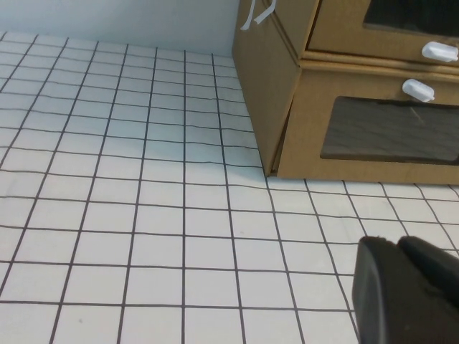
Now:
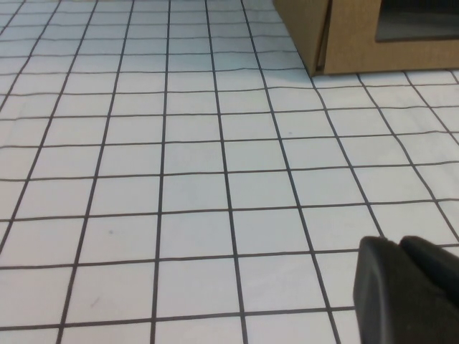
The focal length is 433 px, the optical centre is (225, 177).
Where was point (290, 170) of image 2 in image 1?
[238, 271]
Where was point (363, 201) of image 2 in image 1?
[292, 306]
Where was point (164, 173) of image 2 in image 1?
[131, 265]
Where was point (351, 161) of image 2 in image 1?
[288, 266]
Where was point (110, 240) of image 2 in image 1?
[79, 329]
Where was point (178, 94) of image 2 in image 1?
[151, 183]
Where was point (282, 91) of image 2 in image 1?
[240, 189]
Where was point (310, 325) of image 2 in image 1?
out of view
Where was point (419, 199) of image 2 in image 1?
[337, 308]
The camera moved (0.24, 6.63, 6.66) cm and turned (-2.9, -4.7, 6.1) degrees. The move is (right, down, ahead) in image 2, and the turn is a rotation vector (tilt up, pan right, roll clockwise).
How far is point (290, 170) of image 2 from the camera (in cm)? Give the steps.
In image 1: (238, 271)
Lens distortion: small
Corrected for the turn = (238, 271) rotated by (2.9, 4.7, -6.1) degrees = (282, 245)
Disparity in y = 245 - 170 = 75 px
Pixels from centre = 245 - 177 = 68 px
Depth = (focal length * move down - pixels from centre * move ahead) / disparity = (433 * 6.63 - 68 * 6.66) / 75 = (2870.79 - 452.88) / 75 = 2417.91 / 75 = 32.2 cm
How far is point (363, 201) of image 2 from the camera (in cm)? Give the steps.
In image 1: (292, 306)
Lens distortion: small
Corrected for the turn = (292, 306) rotated by (2.9, 4.7, -6.1) degrees = (340, 275)
Disparity in y = 275 - 201 = 74 px
Pixels from centre = 275 - 177 = 98 px
Depth = (focal length * move down - pixels from centre * move ahead) / disparity = (433 * 6.63 - 98 * 6.66) / 74 = (2870.79 - 652.68) / 74 = 2218.11 / 74 = 30.0 cm
